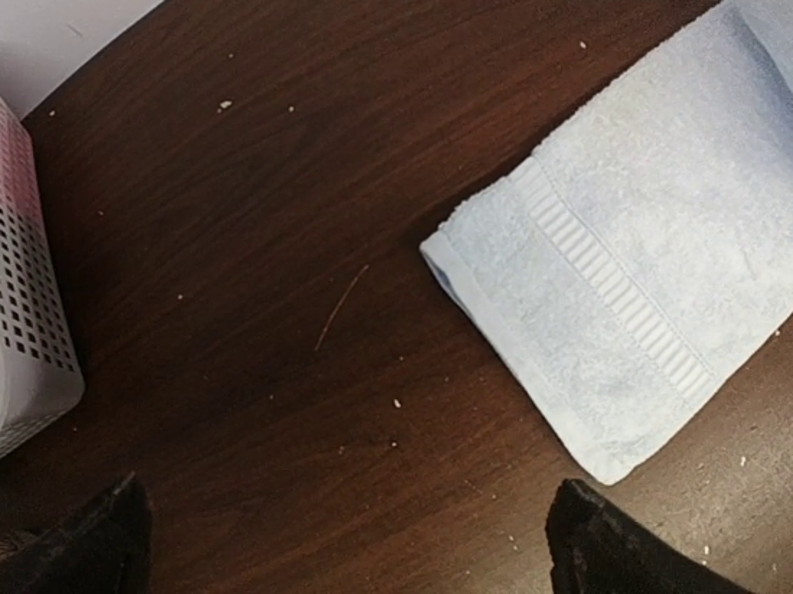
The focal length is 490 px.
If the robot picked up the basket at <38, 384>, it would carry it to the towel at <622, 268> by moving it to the right in the frame.
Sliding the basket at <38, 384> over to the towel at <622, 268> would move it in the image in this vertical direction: up.
